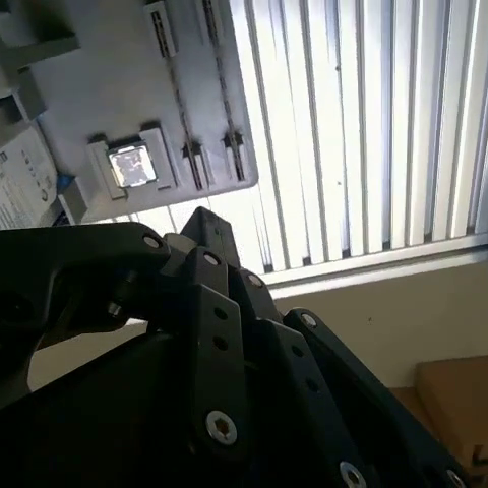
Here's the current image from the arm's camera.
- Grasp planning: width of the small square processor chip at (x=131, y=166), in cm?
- It's about 3.4 cm across.
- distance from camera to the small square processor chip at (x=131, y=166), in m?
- Maybe 0.339 m.
